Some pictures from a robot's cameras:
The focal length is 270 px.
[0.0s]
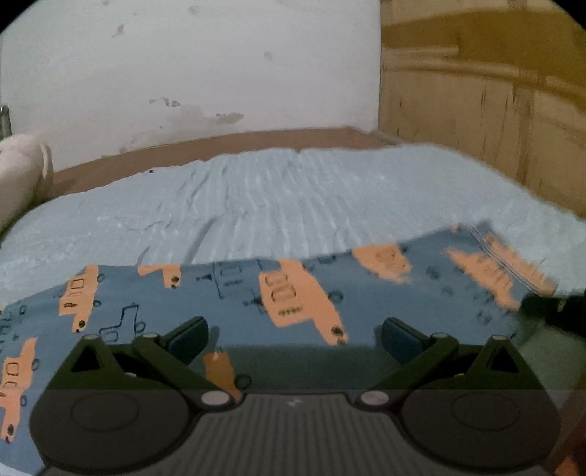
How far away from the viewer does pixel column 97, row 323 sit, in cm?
16.3 centimetres.
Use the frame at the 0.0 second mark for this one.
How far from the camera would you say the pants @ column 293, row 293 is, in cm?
19.5 centimetres.
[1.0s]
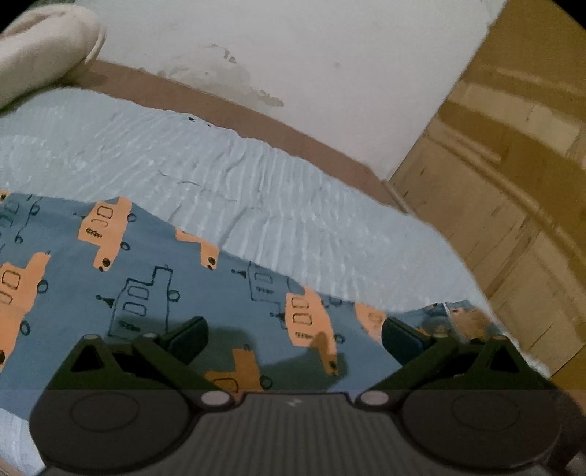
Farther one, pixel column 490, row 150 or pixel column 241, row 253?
Pixel column 490, row 150.
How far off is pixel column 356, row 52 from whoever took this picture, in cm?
105.9 centimetres.
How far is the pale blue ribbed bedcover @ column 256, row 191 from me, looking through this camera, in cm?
40.2 centimetres.
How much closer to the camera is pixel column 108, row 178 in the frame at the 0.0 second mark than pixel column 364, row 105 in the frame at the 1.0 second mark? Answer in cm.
47.3 centimetres.
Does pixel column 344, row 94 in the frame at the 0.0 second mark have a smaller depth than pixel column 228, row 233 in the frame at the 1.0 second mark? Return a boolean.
False
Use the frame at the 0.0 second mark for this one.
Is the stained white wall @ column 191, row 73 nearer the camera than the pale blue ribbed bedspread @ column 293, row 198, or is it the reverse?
The pale blue ribbed bedspread.
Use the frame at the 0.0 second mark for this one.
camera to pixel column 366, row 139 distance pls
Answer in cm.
104.0 centimetres.
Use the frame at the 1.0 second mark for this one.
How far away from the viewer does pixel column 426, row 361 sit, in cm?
7.6 centimetres.
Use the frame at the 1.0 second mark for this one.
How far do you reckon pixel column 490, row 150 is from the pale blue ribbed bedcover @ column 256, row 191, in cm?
101.9 centimetres.
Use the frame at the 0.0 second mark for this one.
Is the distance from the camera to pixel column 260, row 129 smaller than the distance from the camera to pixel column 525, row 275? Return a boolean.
False
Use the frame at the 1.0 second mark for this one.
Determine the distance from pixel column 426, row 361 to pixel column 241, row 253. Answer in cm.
22.5 centimetres.
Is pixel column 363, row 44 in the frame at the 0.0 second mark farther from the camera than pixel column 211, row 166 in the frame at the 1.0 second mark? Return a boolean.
True
